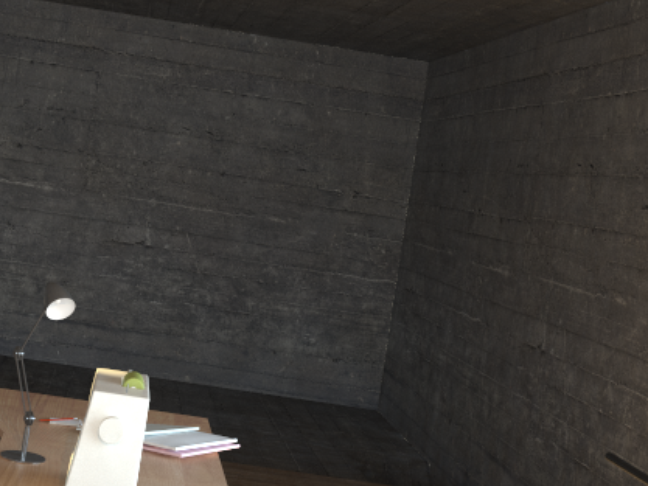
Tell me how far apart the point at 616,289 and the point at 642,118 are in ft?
2.35

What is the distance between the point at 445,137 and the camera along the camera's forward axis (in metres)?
9.34

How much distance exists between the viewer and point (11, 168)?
9.83m

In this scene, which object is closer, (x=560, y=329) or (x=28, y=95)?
(x=560, y=329)

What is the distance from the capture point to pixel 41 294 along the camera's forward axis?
9907 millimetres

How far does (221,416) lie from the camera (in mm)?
8907

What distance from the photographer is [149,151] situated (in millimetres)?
9959

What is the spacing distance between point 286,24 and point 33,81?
2.03 m

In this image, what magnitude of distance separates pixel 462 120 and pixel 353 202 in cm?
152

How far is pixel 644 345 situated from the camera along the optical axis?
5.48m

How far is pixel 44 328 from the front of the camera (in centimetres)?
993

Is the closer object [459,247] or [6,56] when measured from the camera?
[459,247]

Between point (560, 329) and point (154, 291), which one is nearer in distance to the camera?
point (560, 329)

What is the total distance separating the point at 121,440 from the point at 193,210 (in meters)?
7.42

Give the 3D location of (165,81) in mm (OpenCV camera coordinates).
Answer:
(-1161, -1182, 9949)

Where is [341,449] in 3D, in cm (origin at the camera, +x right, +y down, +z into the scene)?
(9, 124, 850)

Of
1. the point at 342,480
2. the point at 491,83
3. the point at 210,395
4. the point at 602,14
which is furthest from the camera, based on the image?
the point at 210,395

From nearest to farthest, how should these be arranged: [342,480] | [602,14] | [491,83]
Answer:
[602,14]
[342,480]
[491,83]

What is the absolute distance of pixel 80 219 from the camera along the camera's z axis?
32.5 feet

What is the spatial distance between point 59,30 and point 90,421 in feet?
24.8

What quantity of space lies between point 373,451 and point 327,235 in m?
2.06

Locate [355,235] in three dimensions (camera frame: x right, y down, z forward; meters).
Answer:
(0.22, -0.06, 10.21)

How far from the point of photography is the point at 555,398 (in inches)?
253
